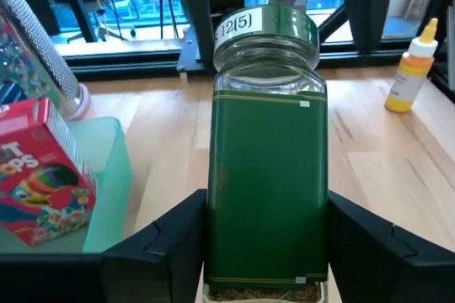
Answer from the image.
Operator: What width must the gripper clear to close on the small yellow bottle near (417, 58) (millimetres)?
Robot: About 35 mm.
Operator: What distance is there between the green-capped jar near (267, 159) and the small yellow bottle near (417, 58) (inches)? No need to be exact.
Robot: Somewhere around 13 in.
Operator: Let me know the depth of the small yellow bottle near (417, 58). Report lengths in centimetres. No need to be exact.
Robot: 33 cm from the camera.
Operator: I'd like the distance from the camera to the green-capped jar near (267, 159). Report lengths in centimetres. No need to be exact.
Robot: Depth: 9 cm.
